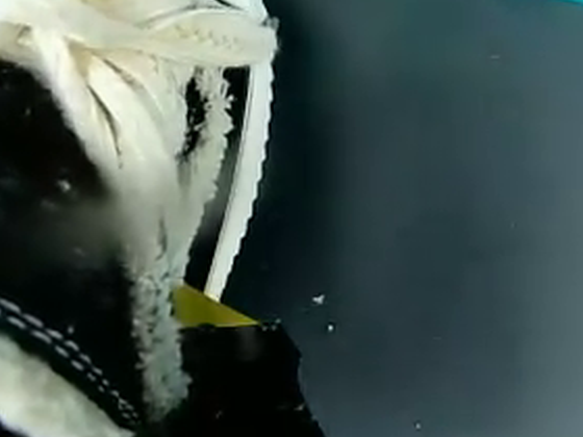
Taking depth into account, the surface at (473, 13) and the surface at (238, 261) are 15.7 centimetres apart.
Taking depth into account, the surface at (513, 196) and the surface at (415, 123) are 6.9 centimetres apart.
Taking depth into account, the surface at (302, 40) and the surface at (477, 323) are 15.5 centimetres apart.
From the camera's viewpoint, the farther of the surface at (477, 323) and the surface at (238, 261) is the surface at (477, 323).
